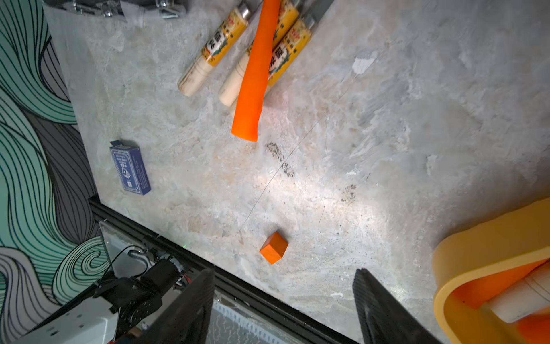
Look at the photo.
**Question:** alignment move for the orange handle located at (255,74) (centimetres)? Say it as you would aloud.
**Answer:** left: three centimetres / up: eight centimetres

**Question:** How far ahead of your fingertips is the orange handle located at (255,74), counting only the way the gripper faces (centimetres)? Say it as you would aloud.
**Answer:** sixteen centimetres

